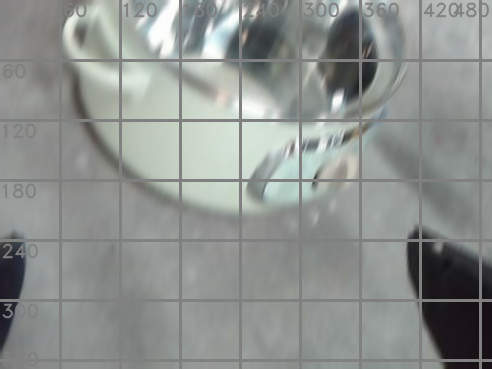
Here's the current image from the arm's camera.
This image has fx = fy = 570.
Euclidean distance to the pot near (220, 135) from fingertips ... 23.7 cm
